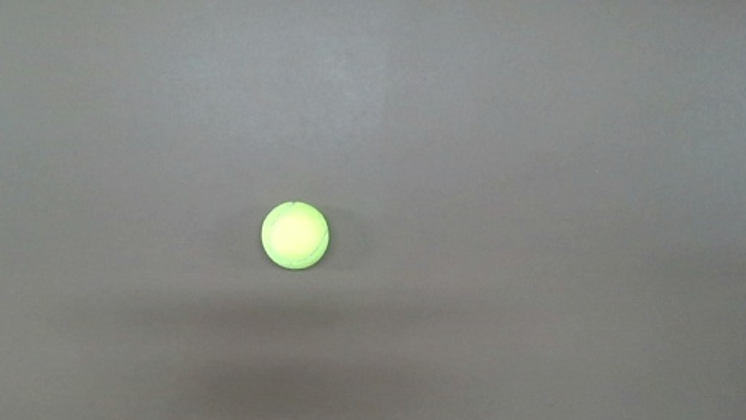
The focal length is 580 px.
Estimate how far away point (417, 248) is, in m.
0.603
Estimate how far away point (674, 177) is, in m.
0.592
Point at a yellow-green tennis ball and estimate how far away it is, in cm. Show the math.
Pixel: (294, 228)
Opposite edges: (295, 201), (295, 269)
Size in the image = 269 - 201 = 68 px
Real size ~ 6.5 cm
Distance = focal length * real size / size in the image = 580 * 6.5 / 68 = 55.4 cm
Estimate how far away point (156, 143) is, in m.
0.588
